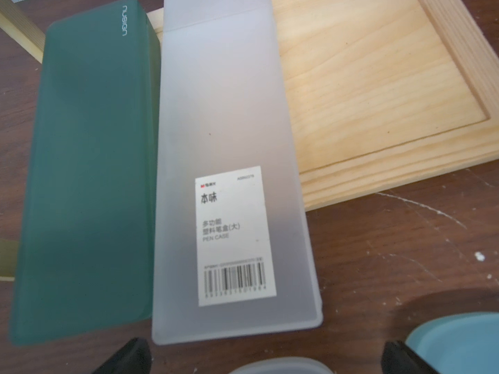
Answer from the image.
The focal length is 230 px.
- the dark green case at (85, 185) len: 7.7 inches.
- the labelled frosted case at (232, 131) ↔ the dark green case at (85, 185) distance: 3.3 inches.
